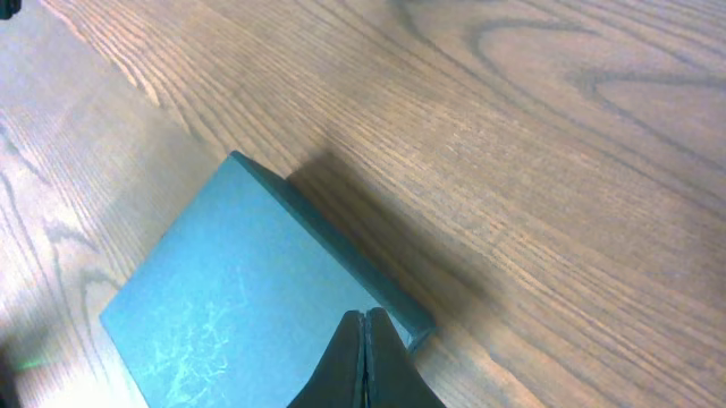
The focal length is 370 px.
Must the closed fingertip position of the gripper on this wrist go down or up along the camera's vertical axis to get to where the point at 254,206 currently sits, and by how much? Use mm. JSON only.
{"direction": "up", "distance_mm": 31}

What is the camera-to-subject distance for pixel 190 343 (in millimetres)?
266

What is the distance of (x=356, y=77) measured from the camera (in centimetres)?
37.3

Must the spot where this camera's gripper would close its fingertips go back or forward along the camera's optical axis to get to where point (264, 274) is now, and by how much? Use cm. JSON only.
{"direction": "forward", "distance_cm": 16.5}

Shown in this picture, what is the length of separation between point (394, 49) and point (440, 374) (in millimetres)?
299

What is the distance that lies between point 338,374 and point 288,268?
195 mm

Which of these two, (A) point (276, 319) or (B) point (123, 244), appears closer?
(A) point (276, 319)

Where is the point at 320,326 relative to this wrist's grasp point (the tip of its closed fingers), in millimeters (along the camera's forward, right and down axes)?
(142, -25, 46)

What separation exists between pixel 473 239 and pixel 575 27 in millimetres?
203

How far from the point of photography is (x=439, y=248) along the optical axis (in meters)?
0.306

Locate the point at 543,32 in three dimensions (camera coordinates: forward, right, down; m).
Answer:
(0.320, 0.161, -0.149)

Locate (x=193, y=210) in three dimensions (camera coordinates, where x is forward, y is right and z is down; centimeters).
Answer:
(29.5, -13.4, 0.7)

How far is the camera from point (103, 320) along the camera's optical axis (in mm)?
301

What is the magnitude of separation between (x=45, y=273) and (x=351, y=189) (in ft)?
1.368

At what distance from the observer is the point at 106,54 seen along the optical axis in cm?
52.5

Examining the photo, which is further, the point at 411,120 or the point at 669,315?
the point at 411,120

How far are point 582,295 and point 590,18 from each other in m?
0.230

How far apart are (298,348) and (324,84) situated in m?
0.262

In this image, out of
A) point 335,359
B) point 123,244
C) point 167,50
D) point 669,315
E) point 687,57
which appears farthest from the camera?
point 167,50

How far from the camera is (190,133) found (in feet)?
1.420

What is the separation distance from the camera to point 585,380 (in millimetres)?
252

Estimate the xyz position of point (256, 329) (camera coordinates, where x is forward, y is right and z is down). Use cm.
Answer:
(25.1, -7.0, 8.7)

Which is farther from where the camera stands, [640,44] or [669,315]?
[640,44]

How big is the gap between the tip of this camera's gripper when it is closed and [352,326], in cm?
1.4

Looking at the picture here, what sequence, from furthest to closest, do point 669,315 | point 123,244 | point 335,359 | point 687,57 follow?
point 123,244, point 687,57, point 669,315, point 335,359

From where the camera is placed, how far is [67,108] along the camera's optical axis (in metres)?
0.528

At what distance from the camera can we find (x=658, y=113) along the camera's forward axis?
276 mm
